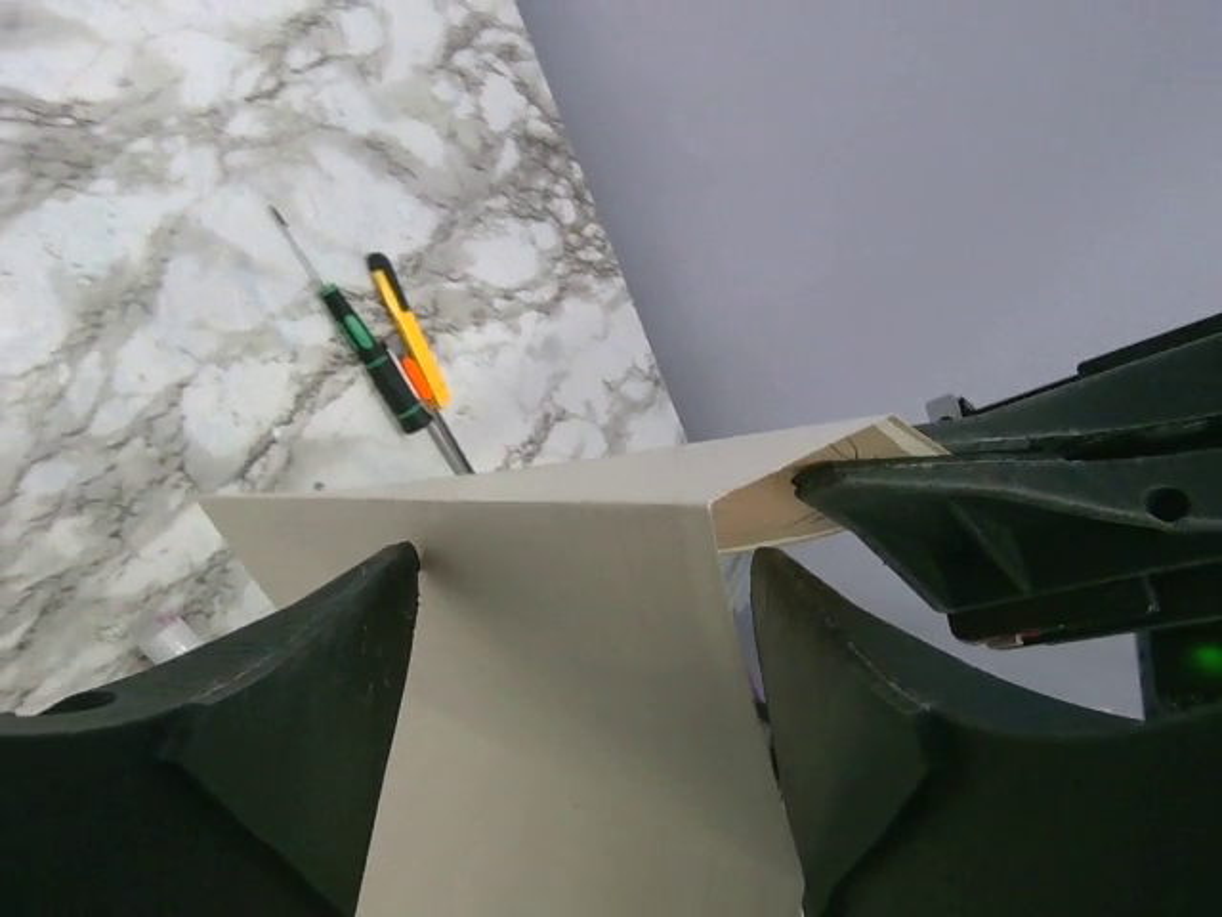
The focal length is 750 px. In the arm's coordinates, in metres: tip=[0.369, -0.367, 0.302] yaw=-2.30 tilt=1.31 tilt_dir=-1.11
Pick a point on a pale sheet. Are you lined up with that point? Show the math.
Pale sheet: pixel (554, 707)
Going straight down, the gripper lands at: (54, 609)
Error right in the image ≈ -0.002 m
Error up in the image ≈ -0.028 m
Image right, in the arm's axes = (cos(yaw), sin(yaw)) = (cos(-2.30), sin(-2.30)) = (-0.666, -0.746)
Image up, in the arm's axes = (-sin(yaw), cos(yaw)) = (0.746, -0.666)
Move = error right × image right + error up × image up = -0.002 × (-0.666, -0.746) + (-0.028) × (0.746, -0.666) = (-0.020, 0.020) m
New position = tip + move = (0.369, -0.367) + (-0.020, 0.020) = (0.349, -0.347) m
Length of the move = √((-0.020)² + 0.020²) = 0.028 m
Lined up (within 0.02 m)? 0.028 ≥ 0.02, so no
